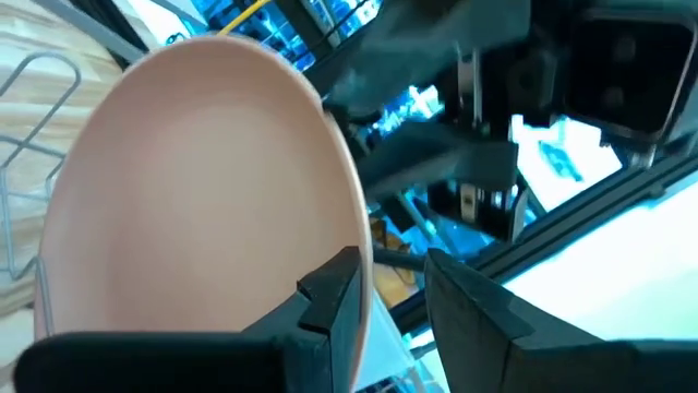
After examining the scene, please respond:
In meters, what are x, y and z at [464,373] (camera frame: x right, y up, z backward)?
(0.024, -0.037, -0.074)

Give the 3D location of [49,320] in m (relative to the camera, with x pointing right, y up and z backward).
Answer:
(-0.132, -0.052, -0.152)

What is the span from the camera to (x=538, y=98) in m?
0.146

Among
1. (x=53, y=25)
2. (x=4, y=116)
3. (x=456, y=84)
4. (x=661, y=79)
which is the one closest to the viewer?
(x=661, y=79)

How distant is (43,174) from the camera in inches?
12.40

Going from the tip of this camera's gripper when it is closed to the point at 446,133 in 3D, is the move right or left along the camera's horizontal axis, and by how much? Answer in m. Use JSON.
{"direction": "right", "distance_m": 0.035}

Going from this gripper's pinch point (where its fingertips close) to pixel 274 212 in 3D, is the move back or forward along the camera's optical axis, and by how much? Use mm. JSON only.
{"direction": "forward", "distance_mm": 33}

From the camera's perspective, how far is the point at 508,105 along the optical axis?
0.158 meters

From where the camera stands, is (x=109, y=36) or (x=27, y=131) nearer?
(x=27, y=131)

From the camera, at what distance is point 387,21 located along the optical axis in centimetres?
13.3

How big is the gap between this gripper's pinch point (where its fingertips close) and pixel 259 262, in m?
0.059

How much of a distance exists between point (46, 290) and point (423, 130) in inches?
7.32

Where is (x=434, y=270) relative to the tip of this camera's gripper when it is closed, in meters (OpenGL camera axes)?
(0.011, 0.001, 0.021)

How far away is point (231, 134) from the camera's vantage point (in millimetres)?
148

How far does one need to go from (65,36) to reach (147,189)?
461 millimetres

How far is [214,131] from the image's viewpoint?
0.151 m

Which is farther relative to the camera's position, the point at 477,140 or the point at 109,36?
the point at 109,36

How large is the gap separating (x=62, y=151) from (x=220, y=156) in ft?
1.000

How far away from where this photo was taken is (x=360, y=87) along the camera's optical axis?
129mm

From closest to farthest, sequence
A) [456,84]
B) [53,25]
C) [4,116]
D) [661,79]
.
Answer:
1. [661,79]
2. [456,84]
3. [4,116]
4. [53,25]

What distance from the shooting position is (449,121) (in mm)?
172

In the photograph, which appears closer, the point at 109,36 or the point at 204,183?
the point at 204,183

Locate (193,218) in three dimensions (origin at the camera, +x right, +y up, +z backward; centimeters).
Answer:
(-7.0, -0.8, -15.6)

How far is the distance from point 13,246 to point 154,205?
193 millimetres

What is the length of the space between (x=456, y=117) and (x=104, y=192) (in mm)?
169

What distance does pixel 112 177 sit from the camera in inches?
6.34
